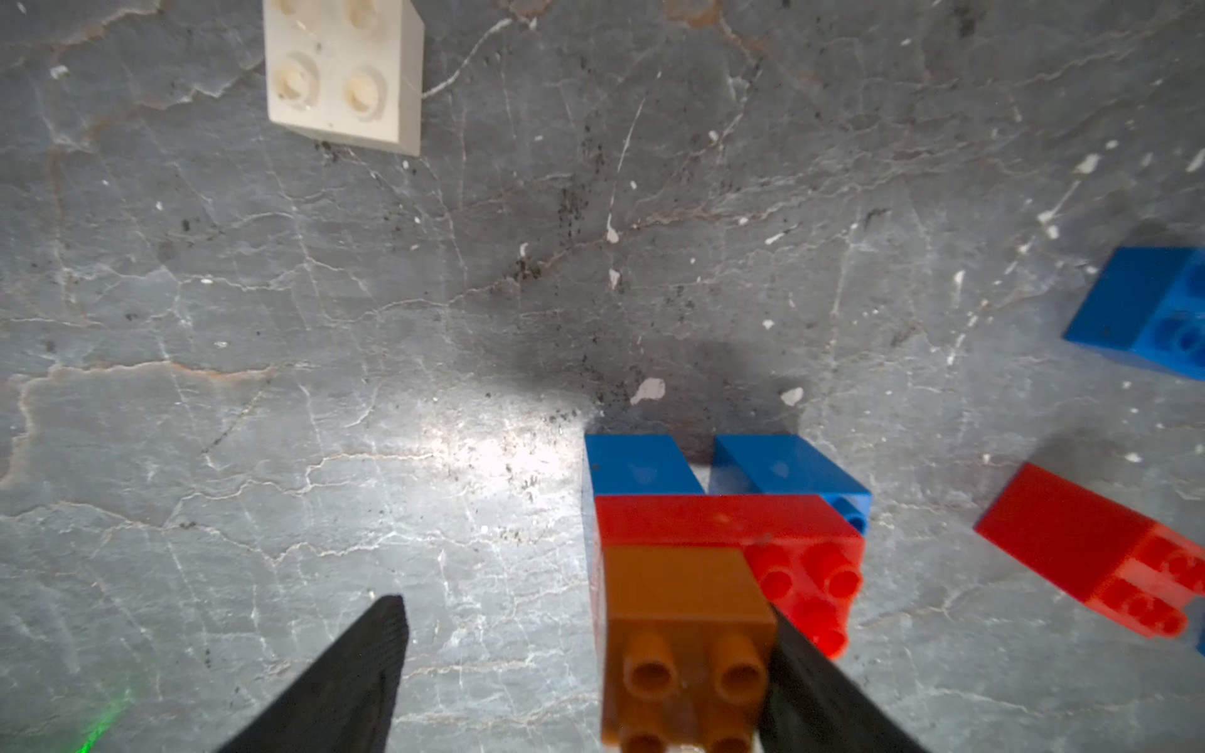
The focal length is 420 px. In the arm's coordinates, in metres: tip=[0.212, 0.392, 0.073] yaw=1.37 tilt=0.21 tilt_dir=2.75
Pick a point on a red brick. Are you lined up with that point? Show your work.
Red brick: at (717, 522)
Going straight down, the gripper lands at: (583, 618)
Offset right in the picture: about 0.034 m
Offset up in the picture: about 0.014 m
Picture right, in the arm's axes = (cos(yaw), sin(yaw)) = (cos(1.37), sin(1.37)) = (0.199, 0.980)
Picture up, in the arm's axes = (-sin(yaw), cos(yaw)) = (-0.980, 0.199)
Move = offset right * picture right + offset up * picture up = 0.034 * (0.199, 0.980) + 0.014 * (-0.980, 0.199) = (-0.007, 0.036) m
New position = tip + move = (0.212, 0.392) + (-0.007, 0.036) = (0.205, 0.428) m
Distance to move = sqrt((-0.007)^2 + 0.036^2) = 0.037 m
Lined up (within 0.02 m)? 0.037 >= 0.02, so no
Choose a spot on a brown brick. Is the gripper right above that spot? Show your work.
Brown brick: at (684, 614)
Going straight down, the gripper lands at: (583, 618)
Offset right in the picture: about 0.019 m
Offset up in the picture: about 0.014 m
Picture right, in the arm's axes = (cos(yaw), sin(yaw)) = (cos(1.37), sin(1.37)) = (0.199, 0.980)
Picture up, in the arm's axes = (-sin(yaw), cos(yaw)) = (-0.980, 0.199)
Move = offset right * picture right + offset up * picture up = 0.019 * (0.199, 0.980) + 0.014 * (-0.980, 0.199) = (-0.010, 0.021) m
New position = tip + move = (0.212, 0.392) + (-0.010, 0.021) = (0.202, 0.413) m
Distance to move = sqrt((-0.010)^2 + 0.021^2) = 0.023 m
Lined up (within 0.02 m)? 0.023 >= 0.02, so no
